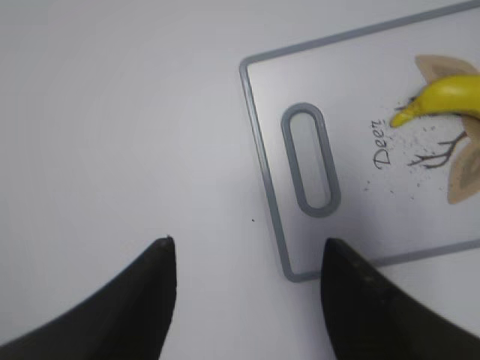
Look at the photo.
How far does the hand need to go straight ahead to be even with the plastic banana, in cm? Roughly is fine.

20

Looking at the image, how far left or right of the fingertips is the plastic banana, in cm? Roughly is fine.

16 to the right

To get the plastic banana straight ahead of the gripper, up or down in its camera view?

up

